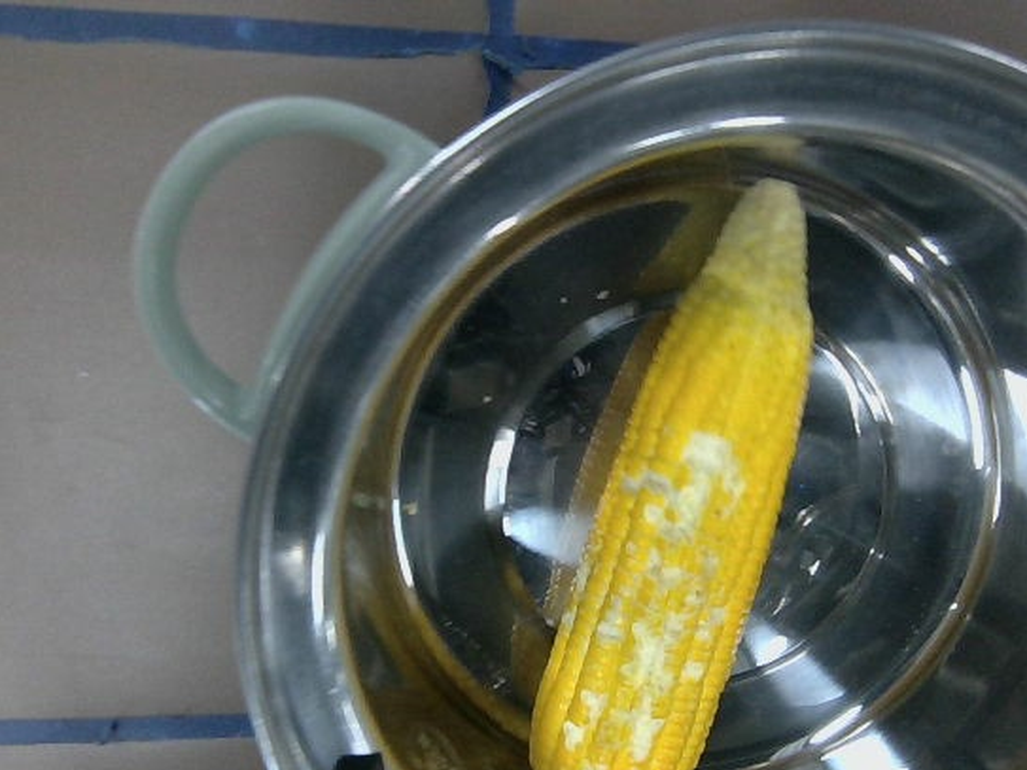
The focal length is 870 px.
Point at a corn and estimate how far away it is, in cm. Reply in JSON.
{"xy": [651, 625], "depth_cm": 23.0}
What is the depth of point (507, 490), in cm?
27.8
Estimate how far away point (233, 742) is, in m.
0.330
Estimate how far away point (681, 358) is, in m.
0.232
